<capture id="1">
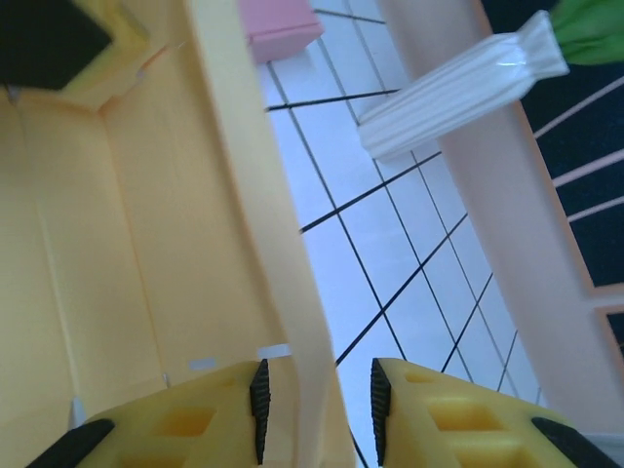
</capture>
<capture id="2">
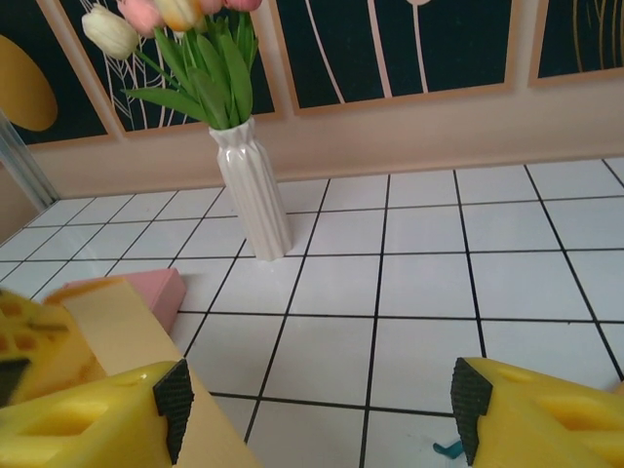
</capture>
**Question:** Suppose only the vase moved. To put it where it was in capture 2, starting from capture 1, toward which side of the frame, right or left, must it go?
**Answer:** Left

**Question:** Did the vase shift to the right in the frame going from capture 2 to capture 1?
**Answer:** Yes

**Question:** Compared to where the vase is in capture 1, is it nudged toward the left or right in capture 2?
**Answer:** Left

